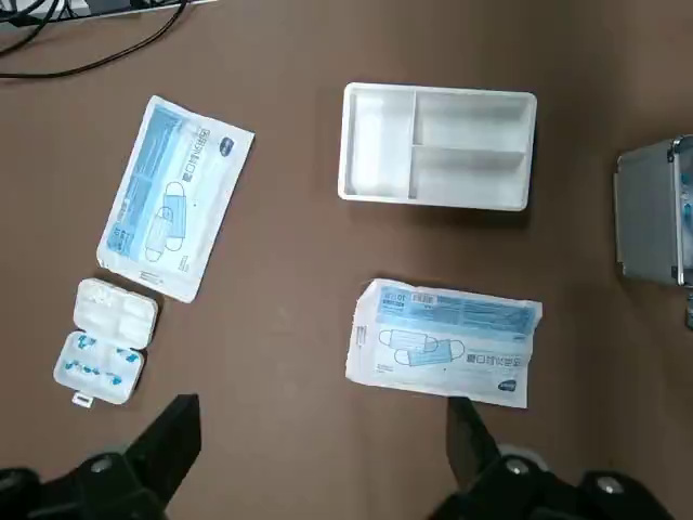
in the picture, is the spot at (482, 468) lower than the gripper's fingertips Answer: Yes
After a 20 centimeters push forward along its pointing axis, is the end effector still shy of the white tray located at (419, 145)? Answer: Yes
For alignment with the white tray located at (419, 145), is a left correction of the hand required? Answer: No
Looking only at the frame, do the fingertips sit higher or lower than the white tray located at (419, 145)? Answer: Lower
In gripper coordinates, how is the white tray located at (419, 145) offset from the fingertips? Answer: 9.3 centimeters right; 15.6 centimeters up; 41.1 centimeters forward
